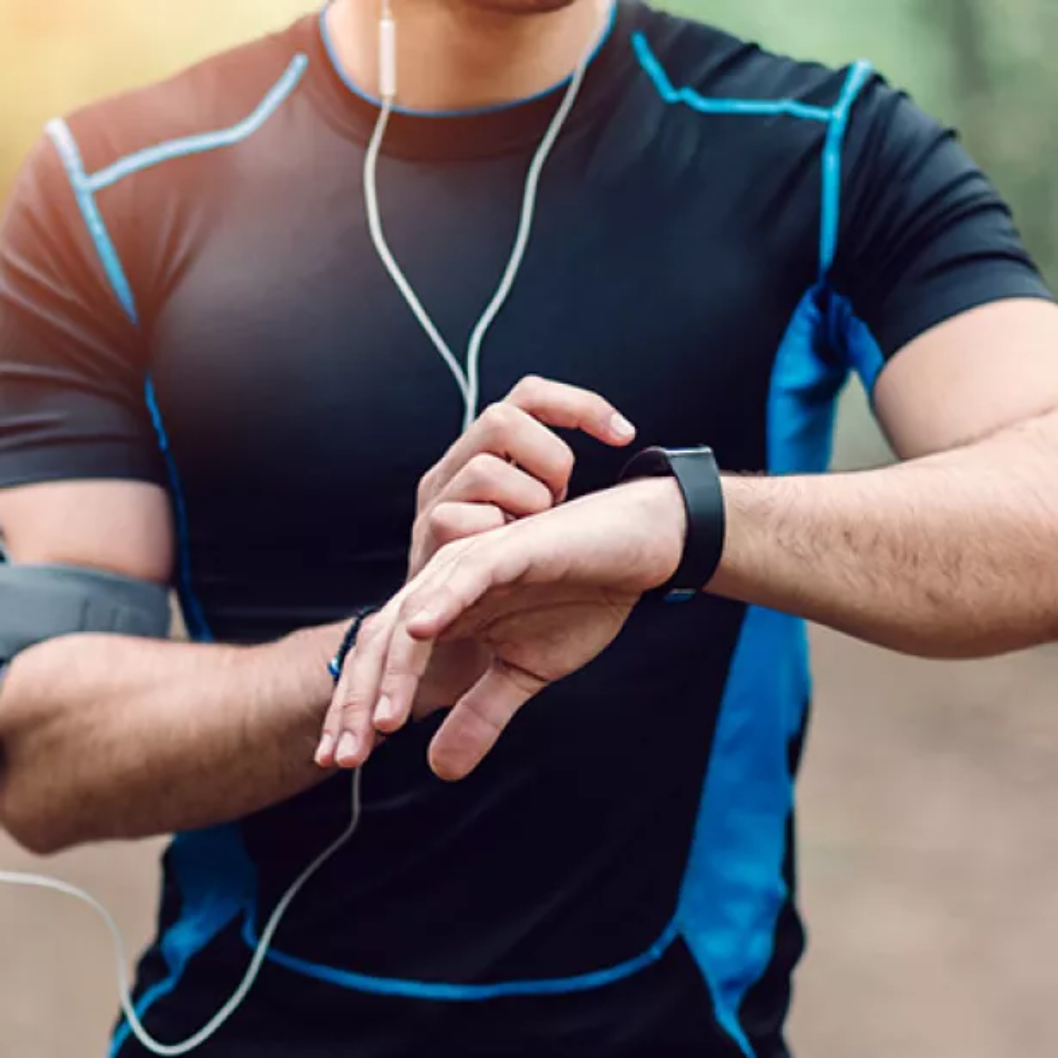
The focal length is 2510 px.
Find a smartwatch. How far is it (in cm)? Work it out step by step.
Location: (697, 513)
Endpoints: (678, 449), (701, 590)
Size in pixels = √((701 − 678)² + (590 − 449)²) = 143 px
Real size ≈ 6.0 cm
Depth = focal length × real size ÷ size in pixels = 2510 × 6.0 ÷ 143 = 105.3 cm
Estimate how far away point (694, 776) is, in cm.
125.5
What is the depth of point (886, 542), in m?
1.082
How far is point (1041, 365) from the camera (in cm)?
113.9
